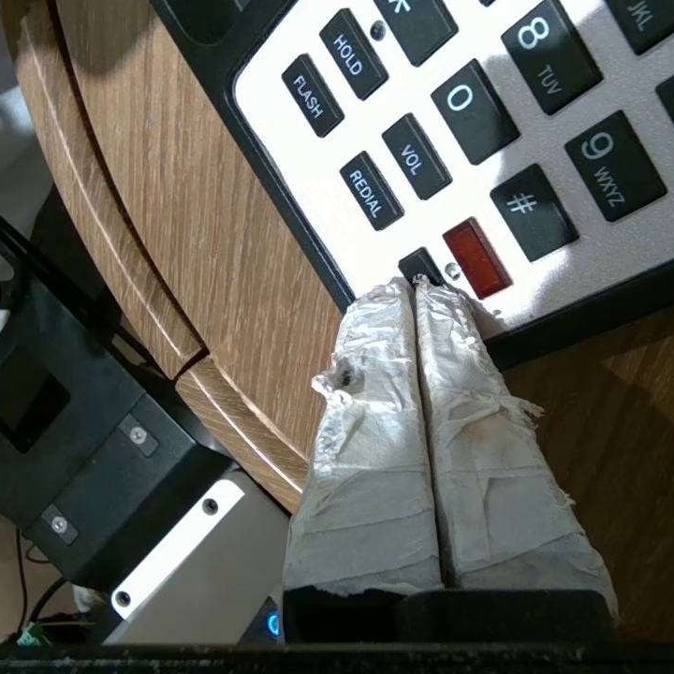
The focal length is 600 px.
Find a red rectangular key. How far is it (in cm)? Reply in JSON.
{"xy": [476, 258], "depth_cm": 11.5}
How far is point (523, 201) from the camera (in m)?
0.106
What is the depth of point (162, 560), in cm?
39.5
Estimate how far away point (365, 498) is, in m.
0.080
